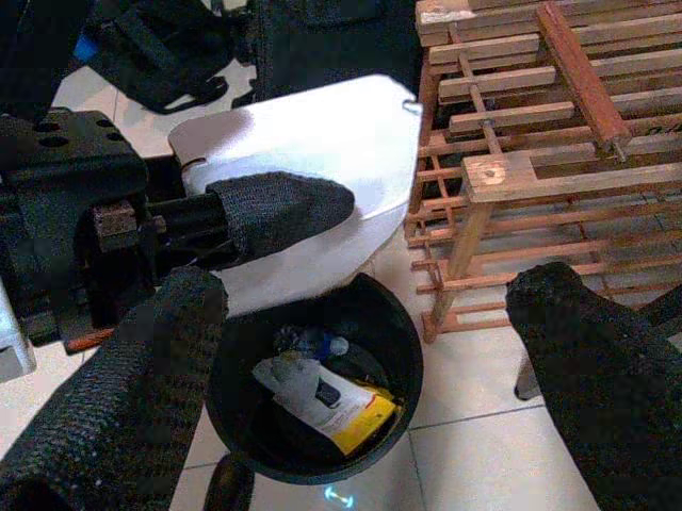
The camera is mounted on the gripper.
(1) How far into the scene is the black bin at (310, 395), counting from the camera? In cm, please. Leave out the unit. Write "N/A" for anything that's not in the picture.
Solution: 60.0
